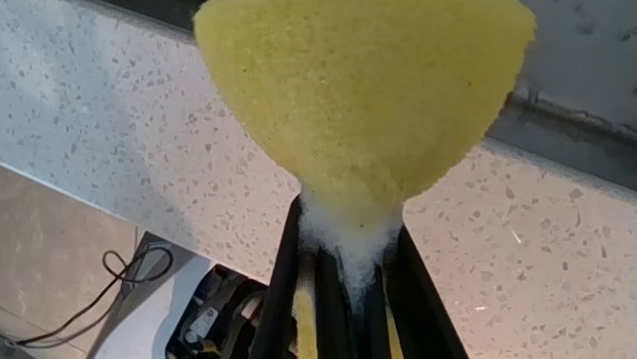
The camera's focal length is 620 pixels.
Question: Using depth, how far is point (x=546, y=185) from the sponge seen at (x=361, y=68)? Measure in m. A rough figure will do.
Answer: 0.19

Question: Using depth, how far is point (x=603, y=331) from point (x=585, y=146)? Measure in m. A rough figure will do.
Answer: 0.21

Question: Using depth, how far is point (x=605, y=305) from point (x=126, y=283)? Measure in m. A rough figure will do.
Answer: 0.97

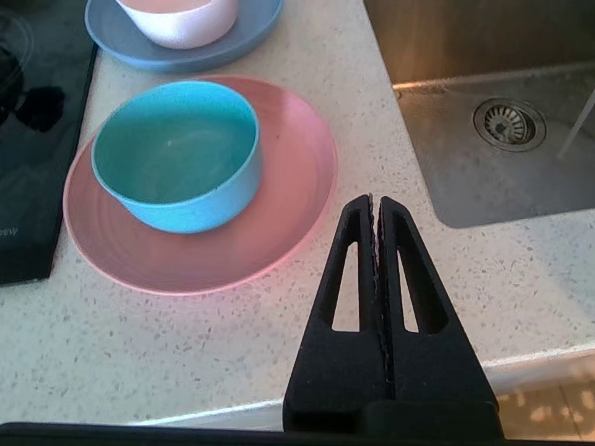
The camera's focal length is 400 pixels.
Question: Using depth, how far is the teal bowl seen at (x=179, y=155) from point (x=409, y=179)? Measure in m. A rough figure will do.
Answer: 0.19

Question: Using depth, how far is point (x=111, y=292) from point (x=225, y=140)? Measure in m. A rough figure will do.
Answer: 0.14

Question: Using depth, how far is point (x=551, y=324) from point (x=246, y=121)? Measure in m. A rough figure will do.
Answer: 0.26

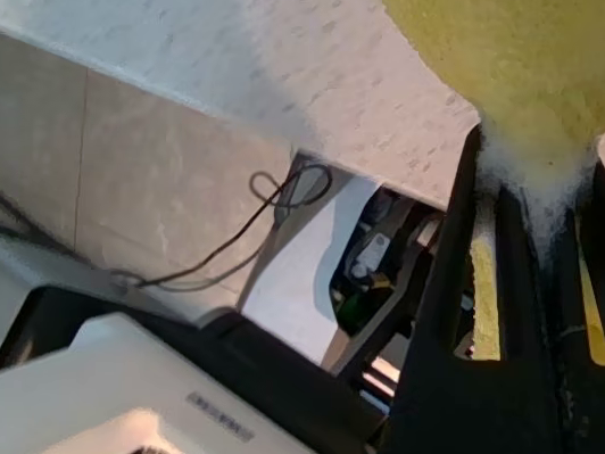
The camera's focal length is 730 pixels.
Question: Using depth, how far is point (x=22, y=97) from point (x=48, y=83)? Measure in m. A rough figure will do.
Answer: 0.09

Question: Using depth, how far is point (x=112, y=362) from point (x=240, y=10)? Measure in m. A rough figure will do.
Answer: 0.21

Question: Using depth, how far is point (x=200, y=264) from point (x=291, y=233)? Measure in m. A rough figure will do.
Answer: 0.39

